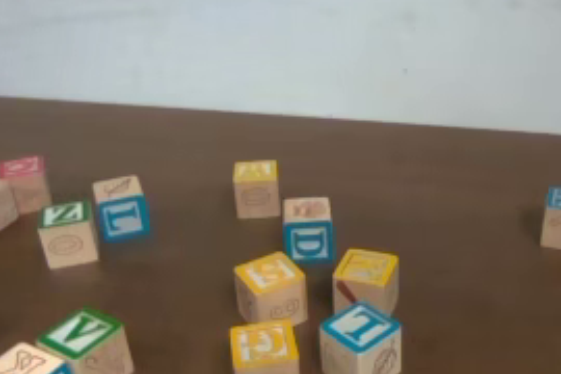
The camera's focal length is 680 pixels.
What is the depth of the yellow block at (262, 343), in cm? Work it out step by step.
Physical size: about 3.1 cm
Opposite edges: (231, 349), (294, 338)
Size in pixels = sqrt((294 - 231)^2 + (349 - 338)^2) = 64 px
Distance = focal length * physical size / size in pixels = 680 * 3.1 / 64 = 32.9 cm
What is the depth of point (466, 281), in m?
0.420
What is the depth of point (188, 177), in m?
0.539
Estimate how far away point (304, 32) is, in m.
0.609
